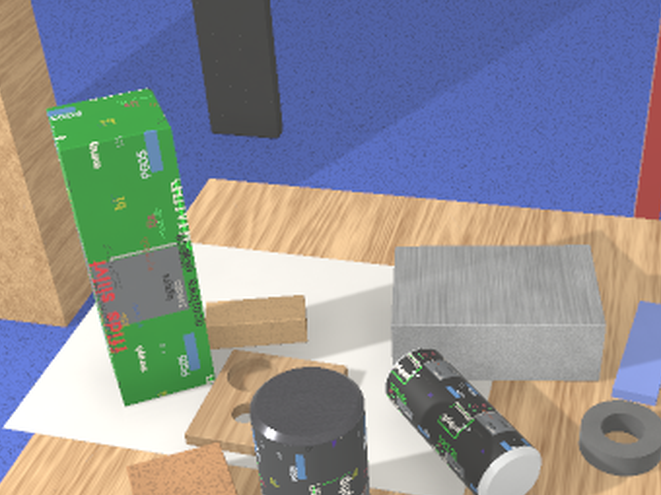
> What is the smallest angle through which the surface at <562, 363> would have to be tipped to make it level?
around 90 deg
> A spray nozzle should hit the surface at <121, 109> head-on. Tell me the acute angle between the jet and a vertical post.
around 0 deg
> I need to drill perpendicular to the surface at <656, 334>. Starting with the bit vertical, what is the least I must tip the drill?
around 0 deg
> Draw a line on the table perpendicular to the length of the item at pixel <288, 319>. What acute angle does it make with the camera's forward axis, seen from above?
around 3 deg
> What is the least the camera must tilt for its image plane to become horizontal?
around 56 deg
